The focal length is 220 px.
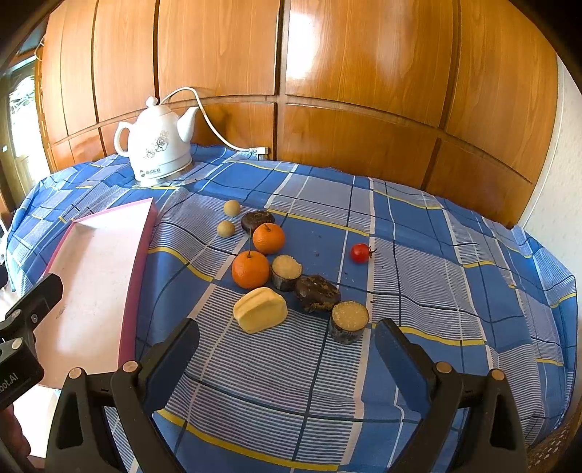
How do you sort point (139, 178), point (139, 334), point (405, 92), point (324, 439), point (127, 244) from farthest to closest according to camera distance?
point (139, 178), point (405, 92), point (127, 244), point (139, 334), point (324, 439)

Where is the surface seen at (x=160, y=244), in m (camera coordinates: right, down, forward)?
(-0.157, -0.012, 0.249)

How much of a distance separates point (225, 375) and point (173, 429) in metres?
0.07

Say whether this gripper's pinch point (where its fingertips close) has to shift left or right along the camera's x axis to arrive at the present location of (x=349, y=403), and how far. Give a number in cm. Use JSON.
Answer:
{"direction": "right", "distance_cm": 4.9}

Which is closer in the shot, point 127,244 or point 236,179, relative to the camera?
point 127,244

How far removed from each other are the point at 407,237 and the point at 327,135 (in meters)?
0.30

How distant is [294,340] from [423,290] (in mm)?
180

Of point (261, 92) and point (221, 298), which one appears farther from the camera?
point (261, 92)

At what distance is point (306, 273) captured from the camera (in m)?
0.26

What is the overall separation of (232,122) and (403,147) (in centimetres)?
42.2

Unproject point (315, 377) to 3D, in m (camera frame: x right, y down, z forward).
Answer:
(0.025, 0.107, 0.172)

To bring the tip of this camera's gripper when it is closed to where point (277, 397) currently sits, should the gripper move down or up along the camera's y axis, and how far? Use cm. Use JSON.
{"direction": "down", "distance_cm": 7.8}

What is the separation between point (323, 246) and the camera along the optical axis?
29.9cm

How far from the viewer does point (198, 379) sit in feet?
0.52

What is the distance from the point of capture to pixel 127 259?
0.25 m

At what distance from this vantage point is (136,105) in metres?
0.48

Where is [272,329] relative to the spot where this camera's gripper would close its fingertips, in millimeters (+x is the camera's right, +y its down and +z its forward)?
(-14, 35, 76)

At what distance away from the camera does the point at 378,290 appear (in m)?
0.25

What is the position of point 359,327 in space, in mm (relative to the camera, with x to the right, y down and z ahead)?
(65, 65, 183)

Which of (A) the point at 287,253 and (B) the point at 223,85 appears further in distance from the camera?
(B) the point at 223,85

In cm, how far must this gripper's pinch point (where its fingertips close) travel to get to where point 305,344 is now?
8.4

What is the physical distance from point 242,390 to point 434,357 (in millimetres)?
194

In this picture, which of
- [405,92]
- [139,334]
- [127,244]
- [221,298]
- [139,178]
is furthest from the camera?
[139,178]

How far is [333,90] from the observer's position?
0.38 metres

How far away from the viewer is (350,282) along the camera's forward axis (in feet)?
0.84

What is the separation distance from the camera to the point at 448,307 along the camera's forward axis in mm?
226

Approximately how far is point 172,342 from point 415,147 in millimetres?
558
